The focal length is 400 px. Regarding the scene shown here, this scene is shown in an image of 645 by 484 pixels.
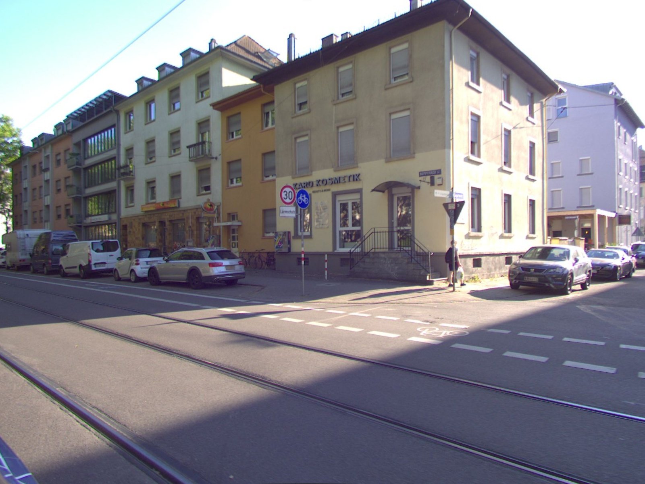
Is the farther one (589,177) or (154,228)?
(589,177)

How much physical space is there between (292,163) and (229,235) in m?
7.35

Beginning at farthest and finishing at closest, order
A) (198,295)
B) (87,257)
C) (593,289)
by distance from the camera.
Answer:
(87,257)
(593,289)
(198,295)

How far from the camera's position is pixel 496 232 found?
1809 cm

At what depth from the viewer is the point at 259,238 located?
22697 millimetres

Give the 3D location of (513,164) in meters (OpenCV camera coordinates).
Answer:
(9.21, -3.63, 19.67)

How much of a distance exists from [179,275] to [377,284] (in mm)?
7374

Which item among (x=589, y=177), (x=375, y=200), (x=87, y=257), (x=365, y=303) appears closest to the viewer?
(x=365, y=303)

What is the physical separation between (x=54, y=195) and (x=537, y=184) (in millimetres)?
47908

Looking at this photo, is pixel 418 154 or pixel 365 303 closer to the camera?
pixel 365 303

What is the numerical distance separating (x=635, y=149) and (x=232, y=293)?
49435mm

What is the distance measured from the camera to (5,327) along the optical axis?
24.1 feet

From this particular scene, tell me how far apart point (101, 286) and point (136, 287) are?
62.2 inches

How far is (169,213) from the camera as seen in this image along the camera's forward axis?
28965mm

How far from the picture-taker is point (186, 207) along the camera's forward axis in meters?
27.5

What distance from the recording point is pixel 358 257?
17.5 metres

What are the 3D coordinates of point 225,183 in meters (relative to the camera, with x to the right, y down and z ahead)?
(-6.03, -3.52, 24.71)

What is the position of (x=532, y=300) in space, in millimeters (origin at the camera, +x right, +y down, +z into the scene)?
(5651, 1536, 11049)

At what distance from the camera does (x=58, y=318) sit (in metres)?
8.40

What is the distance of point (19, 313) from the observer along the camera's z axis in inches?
360

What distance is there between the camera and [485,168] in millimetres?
17433

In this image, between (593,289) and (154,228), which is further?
(154,228)

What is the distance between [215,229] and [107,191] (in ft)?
54.5
